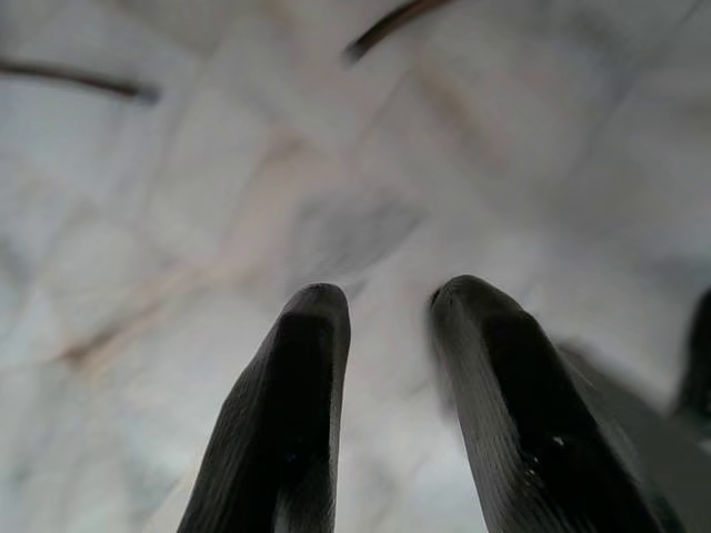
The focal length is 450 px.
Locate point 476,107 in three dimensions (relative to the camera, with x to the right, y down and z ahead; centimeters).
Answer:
(18.4, -25.9, 73.2)

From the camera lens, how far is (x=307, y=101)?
0.753m

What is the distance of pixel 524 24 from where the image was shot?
2.470 ft

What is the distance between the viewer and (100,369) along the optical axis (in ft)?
2.574

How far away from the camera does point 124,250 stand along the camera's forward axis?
2.538 feet

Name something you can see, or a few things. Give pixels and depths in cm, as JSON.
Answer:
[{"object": "pale tiled floor", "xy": [168, 199], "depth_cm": 76.6}]

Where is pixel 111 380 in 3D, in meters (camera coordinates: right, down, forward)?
(-0.432, 0.194, 0.782)

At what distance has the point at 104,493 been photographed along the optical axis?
788 mm

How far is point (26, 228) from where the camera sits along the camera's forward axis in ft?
2.627

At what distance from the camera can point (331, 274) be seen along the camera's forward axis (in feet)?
2.274

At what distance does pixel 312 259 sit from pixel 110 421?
46.2 cm

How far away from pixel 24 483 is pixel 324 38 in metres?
0.940

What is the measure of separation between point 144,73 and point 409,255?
1.838ft

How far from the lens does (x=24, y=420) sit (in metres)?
0.807

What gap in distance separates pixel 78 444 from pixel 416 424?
59.9cm
